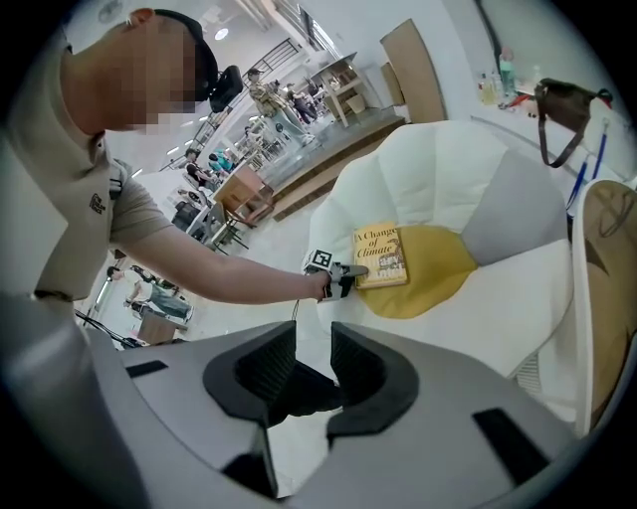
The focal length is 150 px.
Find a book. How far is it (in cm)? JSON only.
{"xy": [380, 255], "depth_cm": 48.6}
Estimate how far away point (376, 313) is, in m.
0.44
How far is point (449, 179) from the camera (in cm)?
37.0
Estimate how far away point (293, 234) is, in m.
1.45
